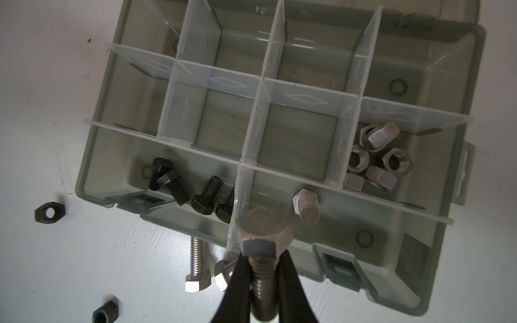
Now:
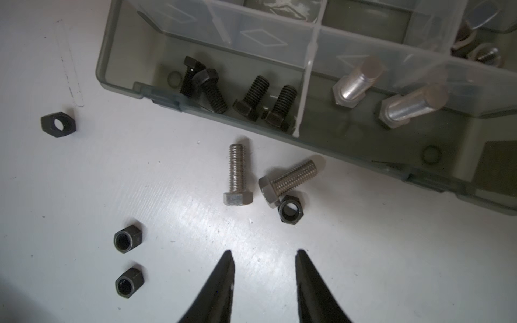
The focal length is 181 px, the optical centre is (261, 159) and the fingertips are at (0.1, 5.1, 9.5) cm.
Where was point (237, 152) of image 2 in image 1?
[196, 241]
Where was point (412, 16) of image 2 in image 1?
[337, 122]
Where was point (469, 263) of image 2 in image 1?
out of view
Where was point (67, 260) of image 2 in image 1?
out of view
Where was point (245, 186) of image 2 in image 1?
[206, 268]
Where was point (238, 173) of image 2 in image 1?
[198, 259]
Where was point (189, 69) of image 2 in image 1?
[156, 171]
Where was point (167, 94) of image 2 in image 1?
[131, 206]
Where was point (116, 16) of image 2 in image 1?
[94, 140]
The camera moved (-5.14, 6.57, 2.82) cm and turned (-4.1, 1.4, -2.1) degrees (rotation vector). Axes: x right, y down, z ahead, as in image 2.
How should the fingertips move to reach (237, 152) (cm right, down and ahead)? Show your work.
In image 1: (196, 241)
Lens distortion: small, but non-square pixels can throw off triangulation
Depth by eye ≈ 15.7 cm
Right of the camera = (x - centre x) × depth / focal length = (237 - 261) × 15.7 / 181 = -2.1 cm
Down from the camera = (y - centre y) × depth / focal length = (152 - 159) × 15.7 / 181 = -0.6 cm
From the fingertips = (right, down, depth) - fingertips = (-2.1, -0.6, 15.7) - (0.1, 5.1, 9.5) = (-2.2, -5.7, 6.2) cm
Between the fingers? no
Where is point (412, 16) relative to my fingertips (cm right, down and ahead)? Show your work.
In image 1: (337, 122)
Lens distortion: small
With the camera's turn undone = (337, 122) rotated by (4.1, -1.4, 2.1) degrees = (335, 112)
Parallax in y = 112 - 16 = 96 px
Pixels from centre = 112 - 159 = -47 px
Depth = (focal length × move down - pixels from centre × move ahead) / parallax = (181 × 6.57 - (-47) × 2.82) / 96 = (1189.17 - (-132.54)) / 96 = 1321.71 / 96 = 13.8 cm
Right of the camera ≈ 11.6 cm
Down from the camera ≈ -10.3 cm
From the fingertips = (right, down, depth) - fingertips = (11.6, -10.3, 13.8) - (0.1, 5.1, 9.5) = (11.5, -15.4, 4.3) cm
Between the fingers? no
